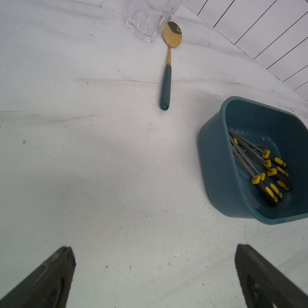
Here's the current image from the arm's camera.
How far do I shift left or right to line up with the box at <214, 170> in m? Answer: Right: 0.087 m.
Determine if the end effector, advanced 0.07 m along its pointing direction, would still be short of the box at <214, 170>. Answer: Yep.
